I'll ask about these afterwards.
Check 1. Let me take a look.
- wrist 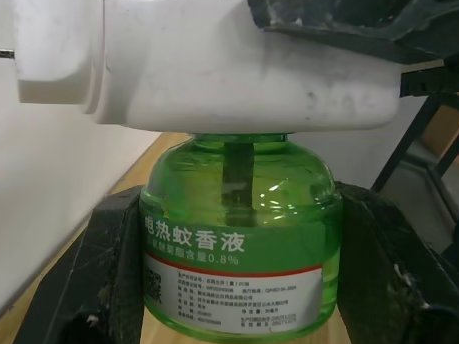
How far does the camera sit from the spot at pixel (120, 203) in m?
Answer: around 0.083 meters
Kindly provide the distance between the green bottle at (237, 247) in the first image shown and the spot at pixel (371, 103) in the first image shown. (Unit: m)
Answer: around 0.034 meters
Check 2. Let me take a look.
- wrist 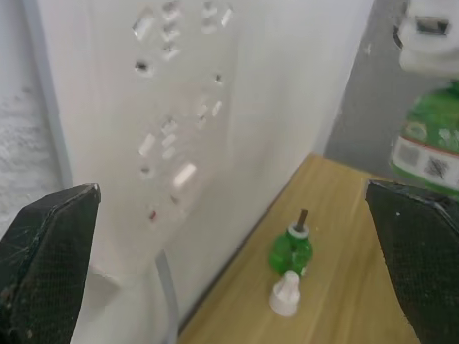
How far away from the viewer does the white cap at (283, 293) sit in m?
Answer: around 0.373 meters
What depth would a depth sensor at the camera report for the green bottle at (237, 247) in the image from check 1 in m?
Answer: around 0.070 meters
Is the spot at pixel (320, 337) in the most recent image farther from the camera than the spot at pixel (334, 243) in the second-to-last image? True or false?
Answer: true
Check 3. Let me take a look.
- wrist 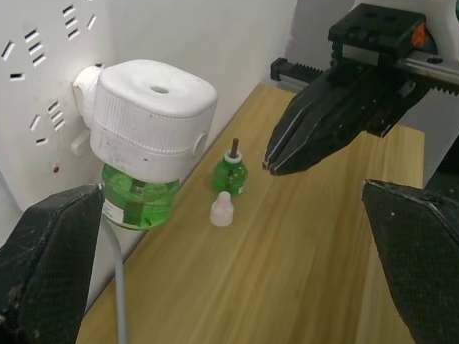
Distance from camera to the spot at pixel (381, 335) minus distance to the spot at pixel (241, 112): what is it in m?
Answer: around -0.226 meters
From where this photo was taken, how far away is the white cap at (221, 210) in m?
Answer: around 0.456 meters
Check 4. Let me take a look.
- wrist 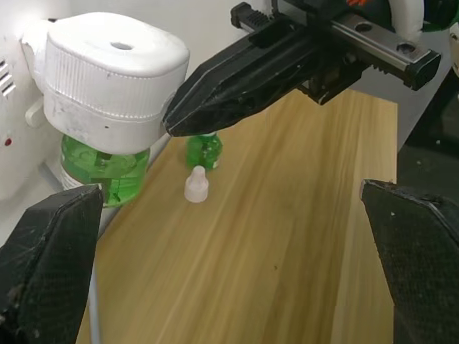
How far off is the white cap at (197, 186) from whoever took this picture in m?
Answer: around 0.439 meters
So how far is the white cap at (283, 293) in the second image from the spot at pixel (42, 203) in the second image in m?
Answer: around 0.323 meters
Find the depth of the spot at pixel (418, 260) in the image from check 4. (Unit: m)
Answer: around 0.081 meters
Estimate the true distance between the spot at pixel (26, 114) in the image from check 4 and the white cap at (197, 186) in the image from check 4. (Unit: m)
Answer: around 0.262 meters
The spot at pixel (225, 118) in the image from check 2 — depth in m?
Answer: around 0.206 meters
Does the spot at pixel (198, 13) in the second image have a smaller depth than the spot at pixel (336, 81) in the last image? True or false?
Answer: true
